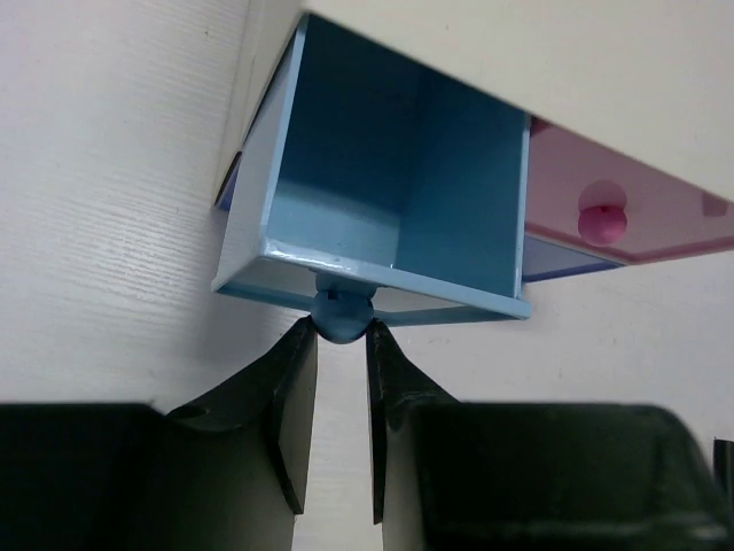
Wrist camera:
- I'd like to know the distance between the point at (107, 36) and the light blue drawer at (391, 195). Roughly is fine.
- 7 inches
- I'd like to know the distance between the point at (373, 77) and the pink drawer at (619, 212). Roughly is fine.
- 5 inches
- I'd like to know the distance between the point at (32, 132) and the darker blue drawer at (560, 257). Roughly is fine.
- 11 inches
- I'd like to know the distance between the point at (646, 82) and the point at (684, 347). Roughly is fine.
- 14 inches
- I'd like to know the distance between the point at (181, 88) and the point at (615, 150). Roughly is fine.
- 9 inches
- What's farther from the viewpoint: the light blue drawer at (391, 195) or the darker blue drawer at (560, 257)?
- the darker blue drawer
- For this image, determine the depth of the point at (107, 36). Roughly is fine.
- 9 inches
